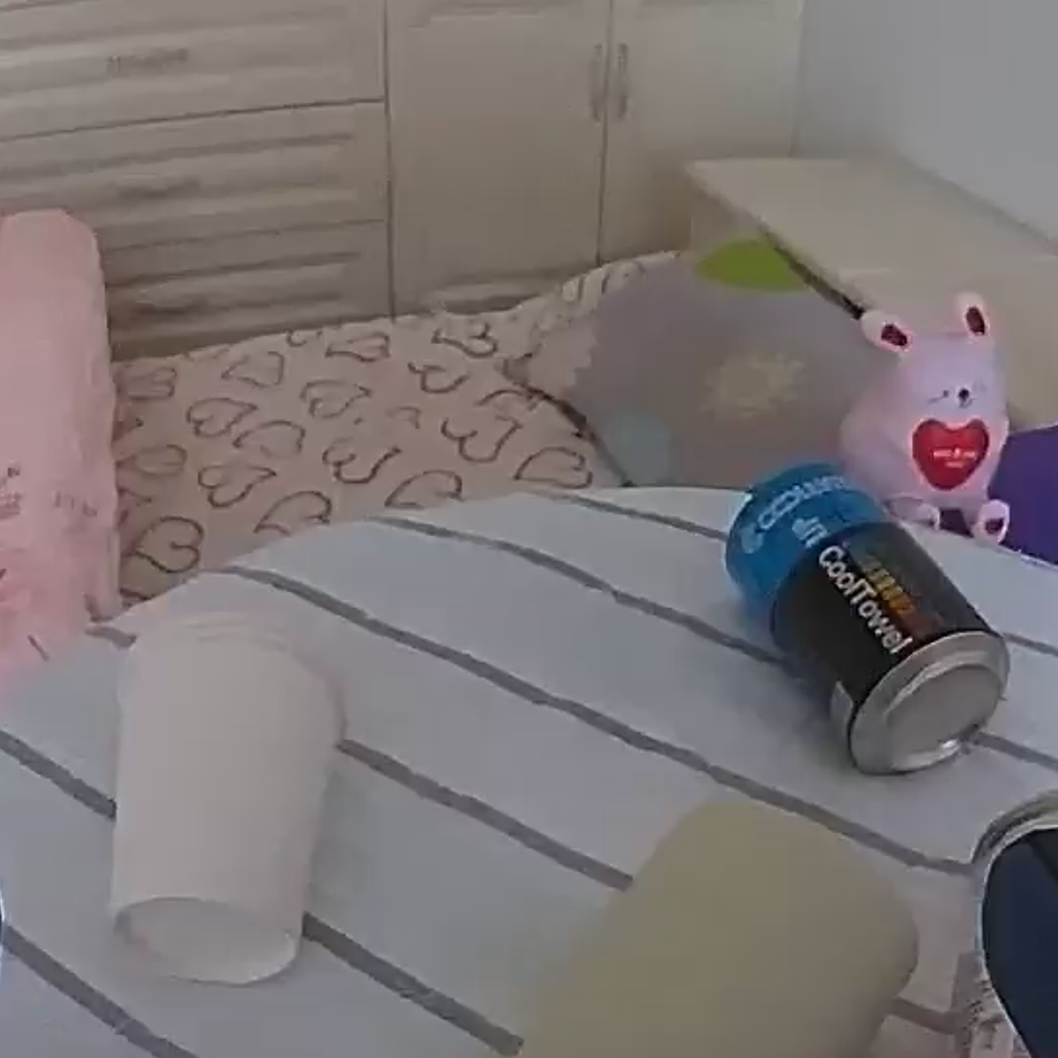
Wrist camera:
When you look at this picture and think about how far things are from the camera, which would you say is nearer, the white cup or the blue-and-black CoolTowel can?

white cup

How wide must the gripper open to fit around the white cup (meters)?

0.06

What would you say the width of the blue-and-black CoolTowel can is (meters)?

0.06

